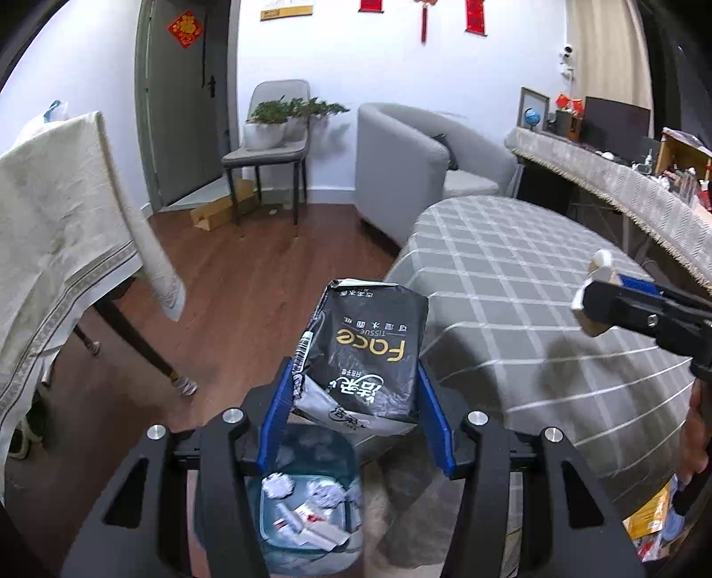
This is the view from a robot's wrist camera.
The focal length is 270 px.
What depth does the camera see the round checked table @ 512,276 at (cm)?
Answer: approx. 23.0 cm
What's the distance to the black tissue pack @ 365,351 from the camera position (cm)?
Answer: approx. 11.5 cm
Is the blue bin @ 307,507 further back in the scene than the spot at 450,258?
Answer: yes
